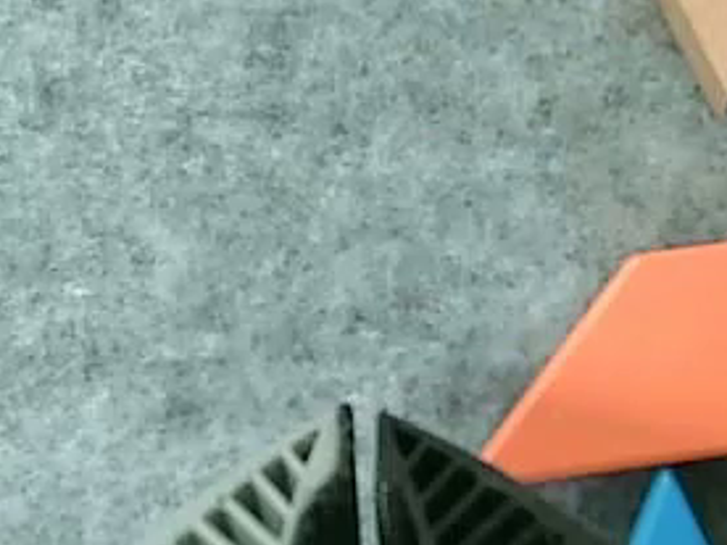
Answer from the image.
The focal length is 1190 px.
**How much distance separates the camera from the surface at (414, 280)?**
153 mm

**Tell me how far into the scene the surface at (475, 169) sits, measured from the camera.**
155 mm

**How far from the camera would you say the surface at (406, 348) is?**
152 mm

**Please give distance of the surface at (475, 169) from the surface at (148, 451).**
56 mm

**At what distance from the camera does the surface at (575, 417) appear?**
138 mm

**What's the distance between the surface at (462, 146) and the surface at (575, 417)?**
40 mm

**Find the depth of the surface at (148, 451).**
156 mm

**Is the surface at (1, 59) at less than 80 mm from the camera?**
no

